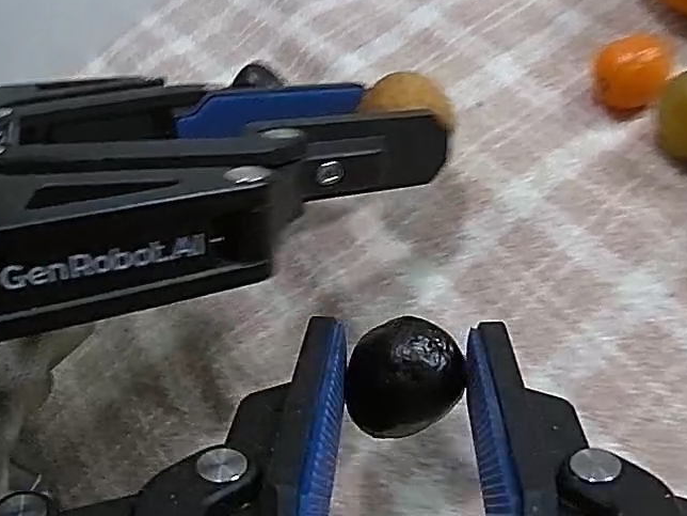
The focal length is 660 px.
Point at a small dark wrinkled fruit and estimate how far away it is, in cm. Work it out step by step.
Position in the image: (404, 376)
Edges: (377, 327), (427, 427)
Size in the image = sqrt((427 - 377)**2 + (427 - 327)**2) = 112 px
True size ~ 2.2 cm
Distance from the camera = focal length * true size / size in the image = 660 * 2.2 / 112 = 13.0 cm
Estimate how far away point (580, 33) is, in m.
0.25
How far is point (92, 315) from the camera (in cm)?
9.7
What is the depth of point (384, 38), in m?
0.27
